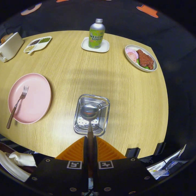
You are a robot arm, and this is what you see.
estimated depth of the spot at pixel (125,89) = 12.8 in
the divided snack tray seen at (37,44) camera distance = 12.2 in
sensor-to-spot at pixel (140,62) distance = 14.0 in
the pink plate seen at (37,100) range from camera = 10.2 in
